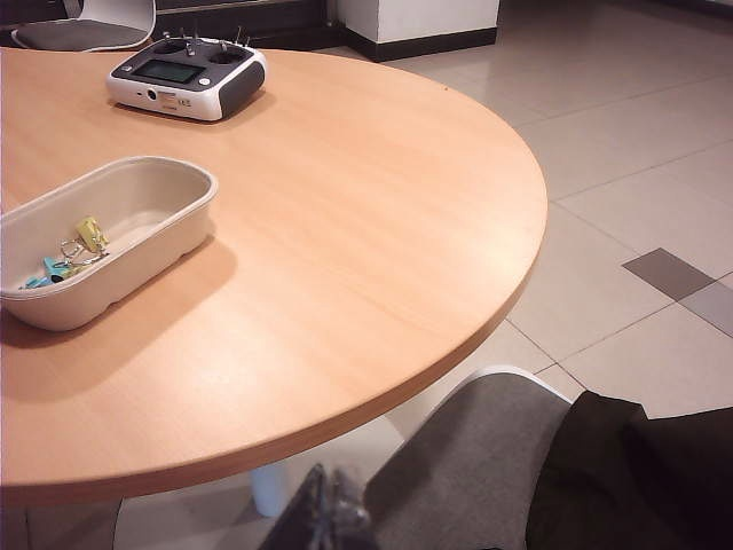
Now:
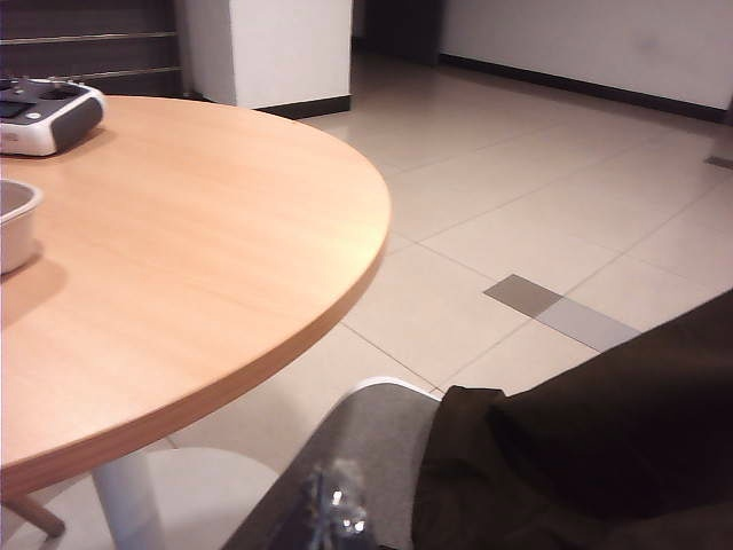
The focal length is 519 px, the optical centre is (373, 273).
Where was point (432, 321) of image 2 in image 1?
[559, 290]
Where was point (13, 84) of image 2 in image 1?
[187, 45]
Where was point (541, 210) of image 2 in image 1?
[703, 175]
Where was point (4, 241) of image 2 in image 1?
[186, 229]
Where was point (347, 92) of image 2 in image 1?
[494, 22]
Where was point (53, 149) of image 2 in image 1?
[220, 115]
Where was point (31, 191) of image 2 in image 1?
[209, 179]
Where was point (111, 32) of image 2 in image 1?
out of view
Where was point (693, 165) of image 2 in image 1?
out of view
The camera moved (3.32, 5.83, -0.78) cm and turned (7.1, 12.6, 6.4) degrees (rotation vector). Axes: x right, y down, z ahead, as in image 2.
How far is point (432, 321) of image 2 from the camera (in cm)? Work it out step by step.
Same point in image 1: (559, 290)
Lens distortion: small
Without the rotation = (559, 290) rotated by (-7.1, -12.6, -6.4) degrees = (443, 339)
Shift in y = 339 - 321 = 18 px
Pixels from centre = 339 - 273 = 66 px
Depth = (focal length · move down - pixels from centre · move ahead) / shift = (519 · 5.83 - 66 · (-0.78)) / 18 = (3025.77 - (-51.48)) / 18 = 3077.25 / 18 = 171.0 cm
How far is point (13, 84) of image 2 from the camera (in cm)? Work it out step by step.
Same point in image 1: (187, 45)
Lens distortion: small
Without the rotation = (187, 45) rotated by (-7.1, -12.6, -6.4) degrees = (34, 127)
Shift in y = 127 - 84 = 43 px
Pixels from centre = 127 - 273 = -146 px
Depth = (focal length · move down - pixels from centre · move ahead) / shift = (519 · 5.83 - (-146) · (-0.78)) / 43 = (3025.77 - 113.88) / 43 = 2911.89 / 43 = 67.7 cm
